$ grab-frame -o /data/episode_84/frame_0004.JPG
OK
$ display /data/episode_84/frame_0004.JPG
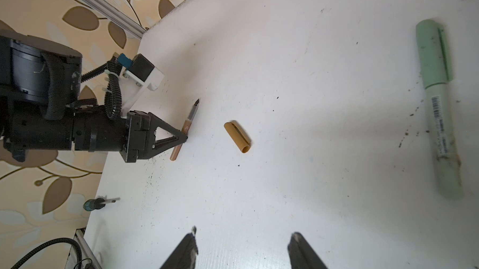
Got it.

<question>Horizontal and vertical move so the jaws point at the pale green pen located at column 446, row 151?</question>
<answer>Right 5.8 inches, then up 0.9 inches.</answer>
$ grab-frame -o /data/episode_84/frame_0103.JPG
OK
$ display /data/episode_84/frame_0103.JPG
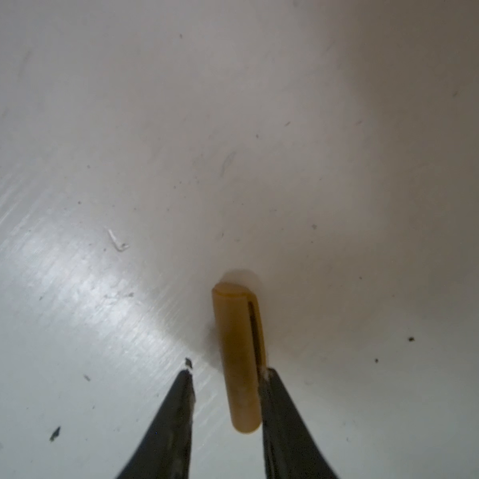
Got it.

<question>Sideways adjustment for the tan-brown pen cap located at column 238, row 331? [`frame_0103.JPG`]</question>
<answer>Right 0.2 inches.</answer>
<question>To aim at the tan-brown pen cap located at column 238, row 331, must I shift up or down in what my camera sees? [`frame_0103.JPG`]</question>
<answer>Up.</answer>
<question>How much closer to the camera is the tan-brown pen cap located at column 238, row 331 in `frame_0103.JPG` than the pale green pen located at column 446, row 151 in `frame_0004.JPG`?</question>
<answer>1.2 inches.</answer>
